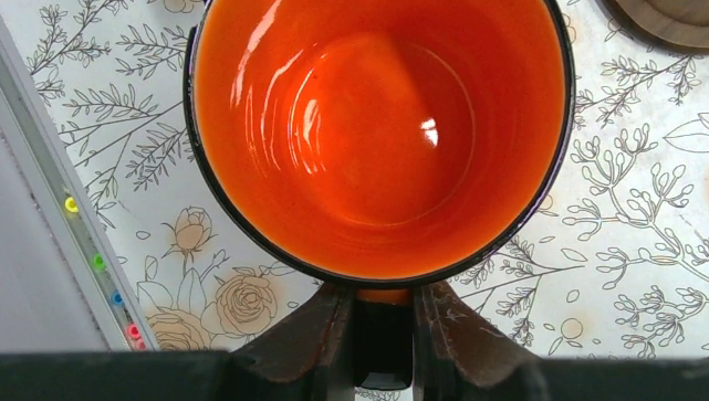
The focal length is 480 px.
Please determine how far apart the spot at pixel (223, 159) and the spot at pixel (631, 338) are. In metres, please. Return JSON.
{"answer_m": 0.177}

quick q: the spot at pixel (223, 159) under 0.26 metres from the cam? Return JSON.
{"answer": true}

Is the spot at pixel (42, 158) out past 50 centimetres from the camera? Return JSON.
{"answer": false}

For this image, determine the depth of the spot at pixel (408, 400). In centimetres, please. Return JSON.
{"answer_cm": 19.9}

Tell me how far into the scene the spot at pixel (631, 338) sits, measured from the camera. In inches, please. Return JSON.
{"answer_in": 7.4}

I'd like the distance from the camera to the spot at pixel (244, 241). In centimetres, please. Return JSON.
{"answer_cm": 20.8}

